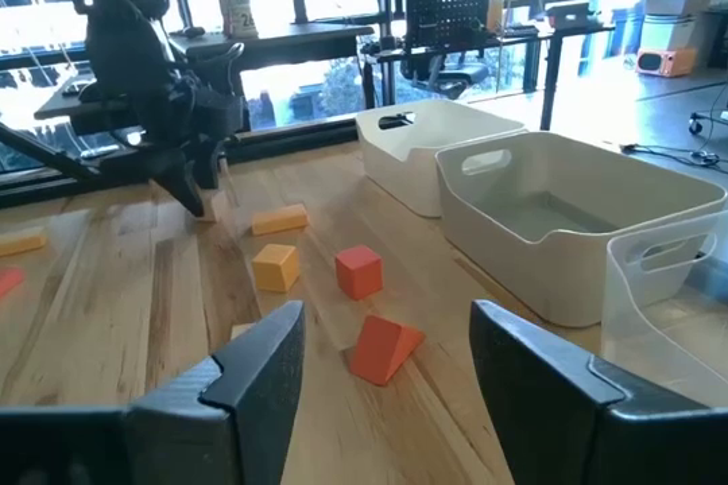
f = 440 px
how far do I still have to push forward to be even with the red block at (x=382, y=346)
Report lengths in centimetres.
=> 15.0 cm
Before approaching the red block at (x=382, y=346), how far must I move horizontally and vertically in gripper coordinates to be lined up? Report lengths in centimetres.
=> 0.9 cm right, 10.9 cm down
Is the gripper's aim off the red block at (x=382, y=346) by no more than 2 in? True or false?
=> false
